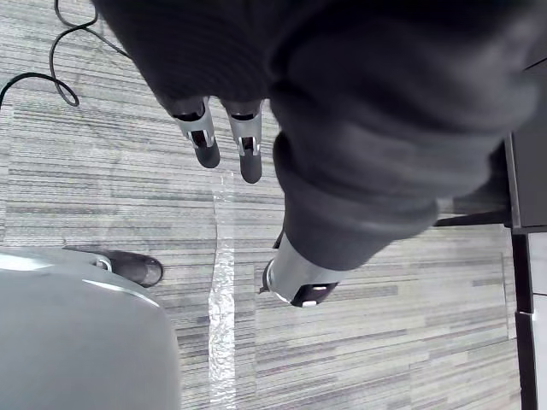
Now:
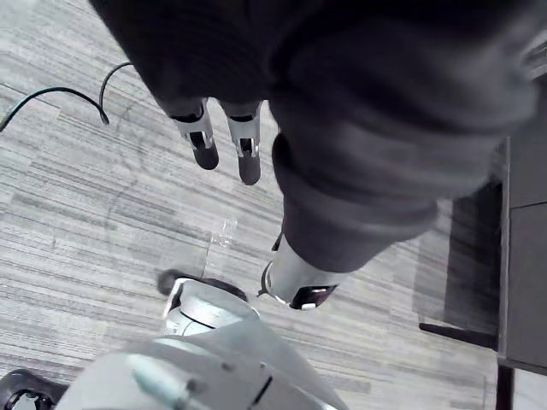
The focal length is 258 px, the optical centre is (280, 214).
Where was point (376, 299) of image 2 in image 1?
hidden
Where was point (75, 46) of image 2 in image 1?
[0, 32]
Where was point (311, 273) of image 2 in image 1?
on the gripper
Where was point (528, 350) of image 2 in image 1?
[542, 214]
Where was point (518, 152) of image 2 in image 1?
hidden
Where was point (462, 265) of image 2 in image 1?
hidden
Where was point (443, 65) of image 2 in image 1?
on the gripper
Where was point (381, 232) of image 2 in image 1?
on the gripper
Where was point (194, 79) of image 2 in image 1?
on the gripper
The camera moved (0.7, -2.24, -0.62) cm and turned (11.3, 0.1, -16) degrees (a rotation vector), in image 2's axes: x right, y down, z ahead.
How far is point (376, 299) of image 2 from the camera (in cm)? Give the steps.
Match in image 1: hidden, so can't triangulate
Depth by eye ≈ 82.0 cm
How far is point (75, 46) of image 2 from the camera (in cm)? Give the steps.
Match in image 1: (0, 32)
Lens distortion: too large to triangulate
Depth by eye ≈ 53.5 cm
